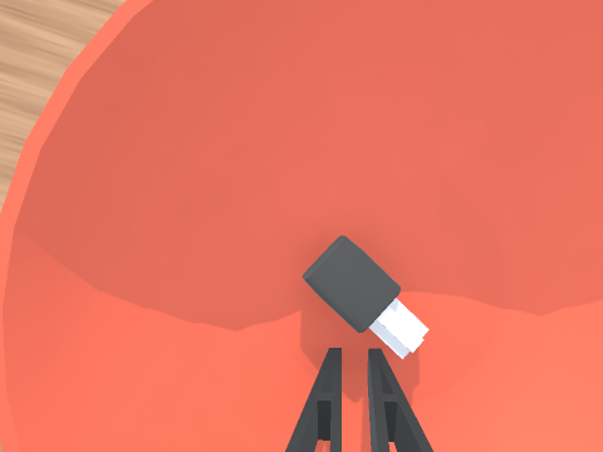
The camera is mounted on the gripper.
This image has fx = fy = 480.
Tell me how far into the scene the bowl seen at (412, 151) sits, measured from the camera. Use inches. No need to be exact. Around 6 inches.
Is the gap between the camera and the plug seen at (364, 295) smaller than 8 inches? Yes.
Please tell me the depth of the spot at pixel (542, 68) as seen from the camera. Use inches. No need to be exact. Around 5 inches.
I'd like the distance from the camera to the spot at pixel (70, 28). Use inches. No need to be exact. Around 6 inches.
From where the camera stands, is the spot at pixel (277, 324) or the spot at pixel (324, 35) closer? The spot at pixel (324, 35).
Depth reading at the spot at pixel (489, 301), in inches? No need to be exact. Around 6 inches.
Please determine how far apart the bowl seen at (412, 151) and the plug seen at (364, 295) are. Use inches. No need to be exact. Around 2 inches.
